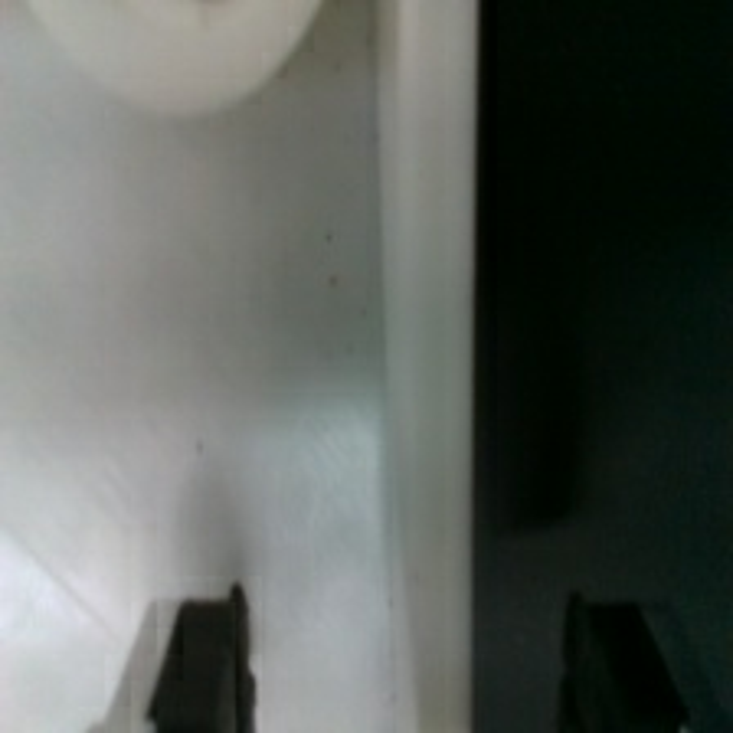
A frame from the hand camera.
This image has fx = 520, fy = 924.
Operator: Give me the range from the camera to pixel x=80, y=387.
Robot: Depth: 86 mm.
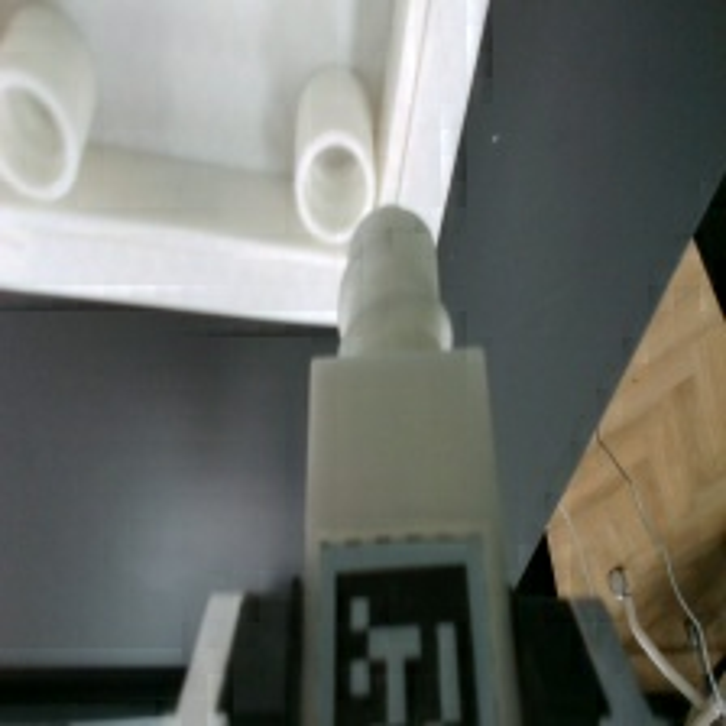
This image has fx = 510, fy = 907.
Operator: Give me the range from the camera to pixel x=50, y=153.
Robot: Depth: 206 mm.
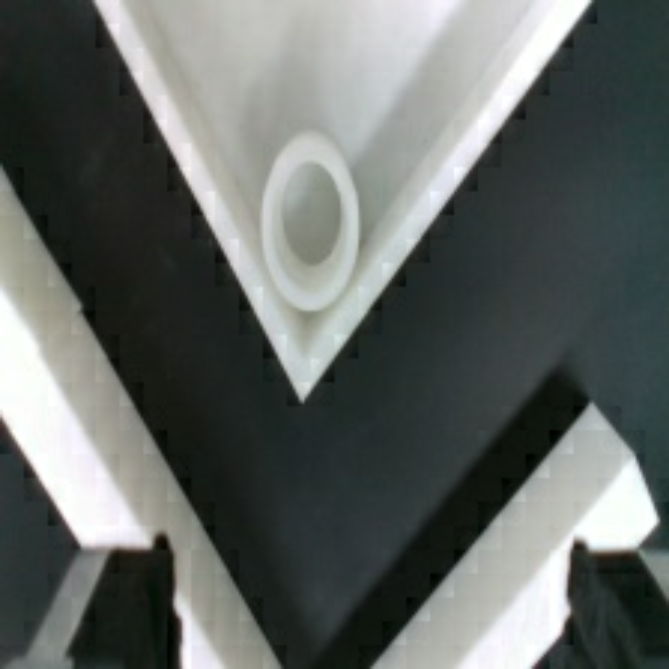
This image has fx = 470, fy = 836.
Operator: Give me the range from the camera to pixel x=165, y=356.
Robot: Depth: 191 mm.
